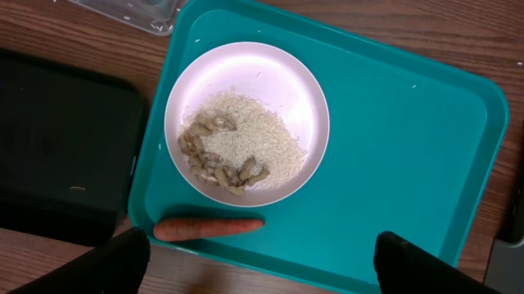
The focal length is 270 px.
> Which vertical line of a 3x3 composition grid lies farther from the carrot: left or right?
right
> If the teal tray at (419,113) swapped spots with whatever lies at the centre of the frame, would the teal tray at (419,113) head left or right?
left
